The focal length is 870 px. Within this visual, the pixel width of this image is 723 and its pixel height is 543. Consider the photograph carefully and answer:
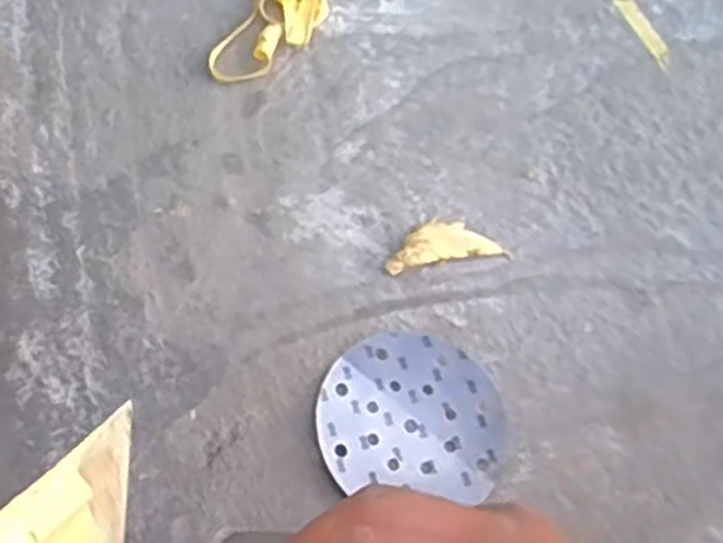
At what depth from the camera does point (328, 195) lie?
28.50 inches

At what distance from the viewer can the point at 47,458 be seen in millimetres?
656

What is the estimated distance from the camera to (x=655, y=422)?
71.7cm

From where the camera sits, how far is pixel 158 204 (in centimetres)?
71.0

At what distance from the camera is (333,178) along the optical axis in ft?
2.387

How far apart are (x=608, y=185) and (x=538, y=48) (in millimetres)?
134

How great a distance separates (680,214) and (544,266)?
12.1cm

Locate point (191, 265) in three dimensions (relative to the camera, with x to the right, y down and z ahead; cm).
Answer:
(-14.2, -0.6, 70.2)

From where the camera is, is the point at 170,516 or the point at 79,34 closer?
the point at 170,516

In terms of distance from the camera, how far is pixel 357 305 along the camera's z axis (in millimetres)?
711

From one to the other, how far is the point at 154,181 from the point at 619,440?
0.421m

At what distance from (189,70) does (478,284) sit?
306 millimetres

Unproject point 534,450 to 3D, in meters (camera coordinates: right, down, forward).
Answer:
(0.126, 0.134, 0.698)

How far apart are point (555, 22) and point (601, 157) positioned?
5.14 inches

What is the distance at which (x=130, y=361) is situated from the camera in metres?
0.678

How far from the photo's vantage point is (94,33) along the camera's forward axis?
746mm

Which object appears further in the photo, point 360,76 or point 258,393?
point 360,76

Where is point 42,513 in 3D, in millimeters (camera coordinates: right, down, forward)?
(-76, 57, 201)

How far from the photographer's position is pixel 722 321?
2.418 feet

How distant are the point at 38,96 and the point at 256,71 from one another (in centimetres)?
19.3
